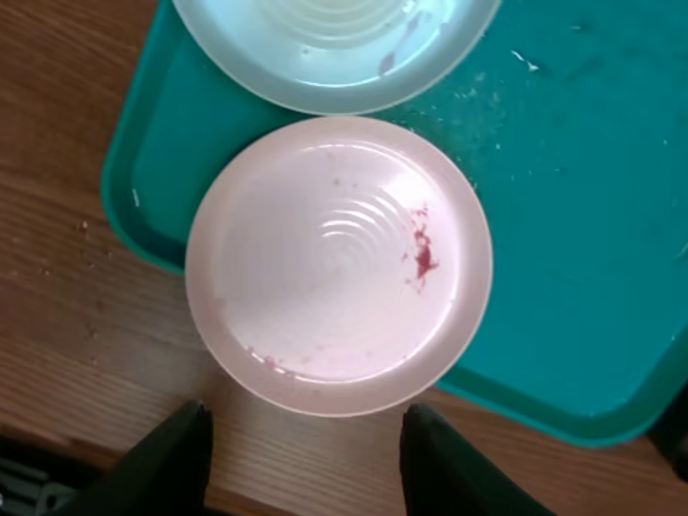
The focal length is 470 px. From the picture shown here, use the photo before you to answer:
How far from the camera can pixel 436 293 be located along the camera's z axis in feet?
1.01

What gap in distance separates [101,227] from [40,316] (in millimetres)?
80

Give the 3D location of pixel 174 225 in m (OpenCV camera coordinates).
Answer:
(-0.110, -0.021, 0.294)

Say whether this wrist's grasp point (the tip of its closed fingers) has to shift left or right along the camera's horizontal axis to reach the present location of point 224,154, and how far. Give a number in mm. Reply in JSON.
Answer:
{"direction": "left", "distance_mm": 66}

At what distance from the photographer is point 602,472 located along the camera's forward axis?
0.37 meters

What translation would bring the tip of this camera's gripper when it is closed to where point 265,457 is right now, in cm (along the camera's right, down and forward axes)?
(-5.2, 11.8, 25.5)

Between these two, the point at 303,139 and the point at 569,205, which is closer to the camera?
the point at 303,139

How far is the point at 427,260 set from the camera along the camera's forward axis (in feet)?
0.99

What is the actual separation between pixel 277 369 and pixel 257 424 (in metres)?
0.07

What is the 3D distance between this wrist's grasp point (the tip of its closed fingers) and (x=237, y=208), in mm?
202

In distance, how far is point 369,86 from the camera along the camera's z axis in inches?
10.90

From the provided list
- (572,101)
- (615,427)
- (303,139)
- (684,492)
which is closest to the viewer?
(303,139)

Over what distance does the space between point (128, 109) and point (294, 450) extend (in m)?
0.26

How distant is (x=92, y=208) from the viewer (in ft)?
0.95

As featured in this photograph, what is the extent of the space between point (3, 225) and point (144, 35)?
154 mm

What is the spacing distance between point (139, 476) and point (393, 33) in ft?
0.89

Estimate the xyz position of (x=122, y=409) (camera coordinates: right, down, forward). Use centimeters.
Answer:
(-16.3, 11.1, 32.8)

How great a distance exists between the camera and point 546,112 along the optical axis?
294 mm

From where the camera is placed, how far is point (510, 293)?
32.5 centimetres

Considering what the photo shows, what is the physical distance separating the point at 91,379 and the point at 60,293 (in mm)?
67

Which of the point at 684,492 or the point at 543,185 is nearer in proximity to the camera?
the point at 543,185

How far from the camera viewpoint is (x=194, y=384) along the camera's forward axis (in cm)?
32.8

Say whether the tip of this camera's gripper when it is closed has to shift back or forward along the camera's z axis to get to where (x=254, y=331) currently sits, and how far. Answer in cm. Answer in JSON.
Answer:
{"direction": "forward", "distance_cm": 20.4}

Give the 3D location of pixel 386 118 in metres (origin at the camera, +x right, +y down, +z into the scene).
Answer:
(0.025, -0.085, 0.287)

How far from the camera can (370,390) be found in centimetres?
31.2

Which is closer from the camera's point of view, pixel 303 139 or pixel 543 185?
pixel 303 139

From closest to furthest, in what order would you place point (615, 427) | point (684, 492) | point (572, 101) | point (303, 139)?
point (303, 139) < point (572, 101) < point (615, 427) < point (684, 492)
